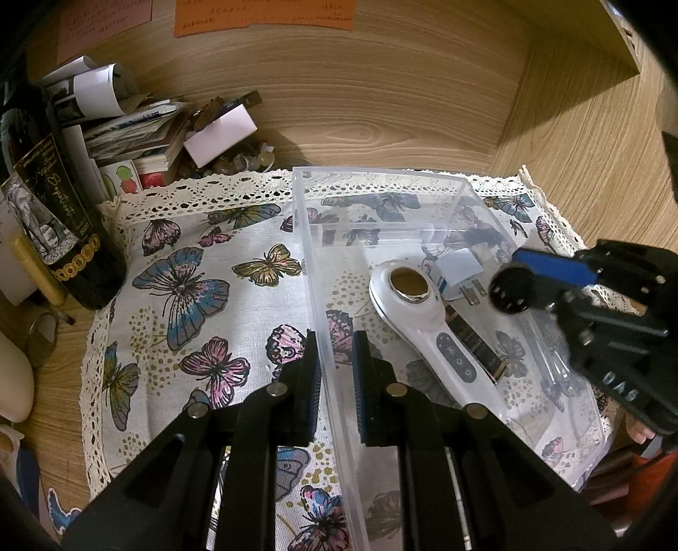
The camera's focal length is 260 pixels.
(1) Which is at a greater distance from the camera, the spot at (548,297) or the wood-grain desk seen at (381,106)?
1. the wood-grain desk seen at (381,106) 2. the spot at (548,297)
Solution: 1. the wood-grain desk seen at (381,106)
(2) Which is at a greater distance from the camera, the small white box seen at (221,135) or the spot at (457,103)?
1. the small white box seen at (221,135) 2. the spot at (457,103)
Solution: 2. the spot at (457,103)
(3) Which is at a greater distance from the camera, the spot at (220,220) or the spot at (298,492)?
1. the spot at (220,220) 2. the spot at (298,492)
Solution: 1. the spot at (220,220)
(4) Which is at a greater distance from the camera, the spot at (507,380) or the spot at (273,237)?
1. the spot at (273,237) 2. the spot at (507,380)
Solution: 1. the spot at (273,237)
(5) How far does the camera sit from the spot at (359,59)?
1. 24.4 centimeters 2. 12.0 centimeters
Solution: 1. 24.4 centimeters
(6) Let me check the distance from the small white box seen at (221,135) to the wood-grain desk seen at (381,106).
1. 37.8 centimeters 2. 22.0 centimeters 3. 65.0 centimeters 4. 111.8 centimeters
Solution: 2. 22.0 centimeters
